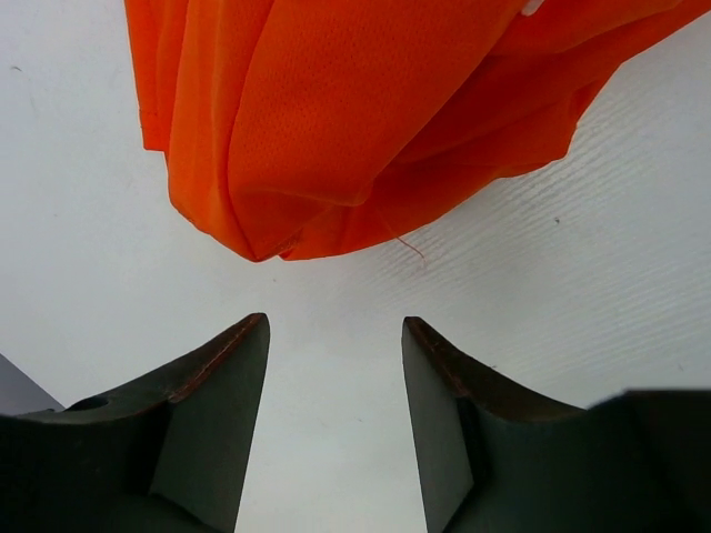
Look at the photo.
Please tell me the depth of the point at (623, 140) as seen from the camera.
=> Roughly 6.2 inches.
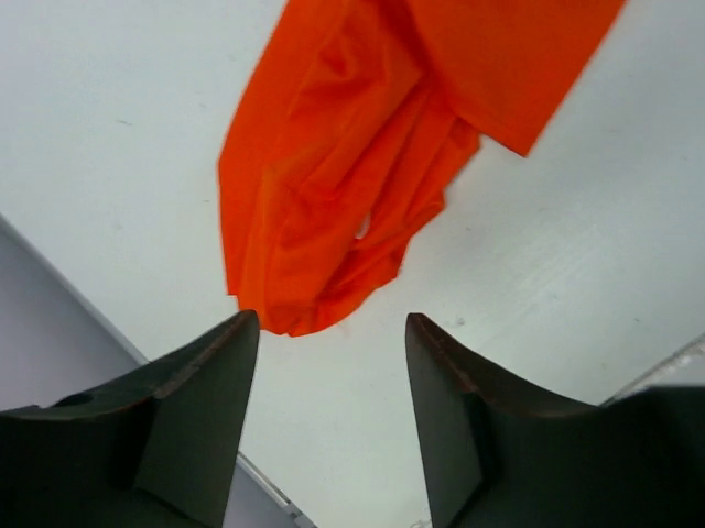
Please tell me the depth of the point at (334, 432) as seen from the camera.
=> Roughly 17.8 inches.
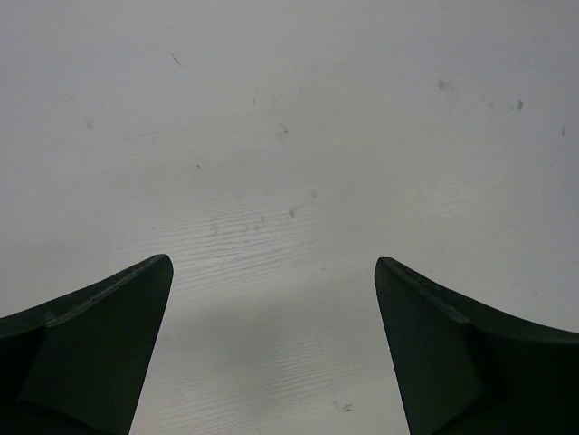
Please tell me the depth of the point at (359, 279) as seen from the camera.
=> Roughly 13.7 inches.
